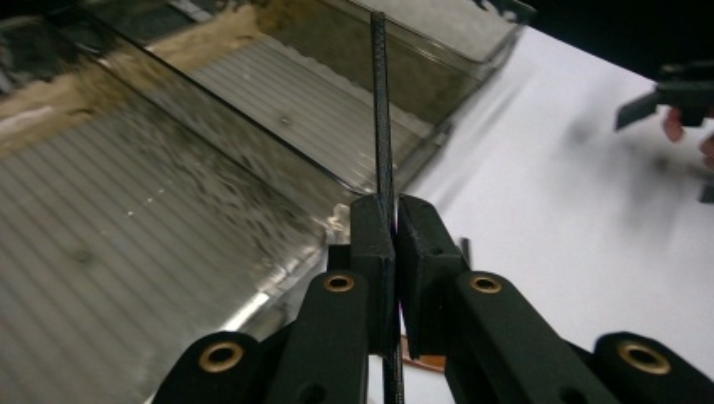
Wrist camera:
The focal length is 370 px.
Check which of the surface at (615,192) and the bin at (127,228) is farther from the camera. the surface at (615,192)
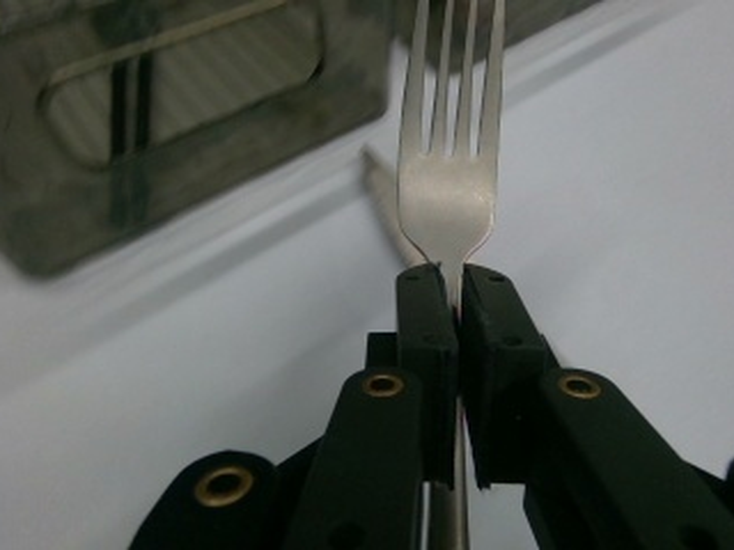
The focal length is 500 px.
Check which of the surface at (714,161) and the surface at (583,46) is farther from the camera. the surface at (583,46)
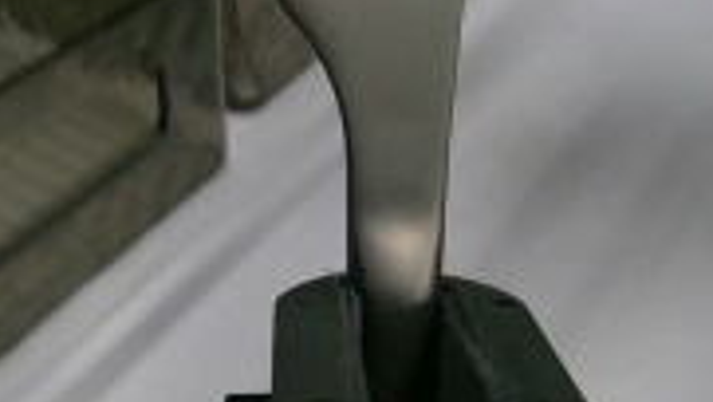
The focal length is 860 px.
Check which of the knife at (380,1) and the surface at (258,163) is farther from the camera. the surface at (258,163)
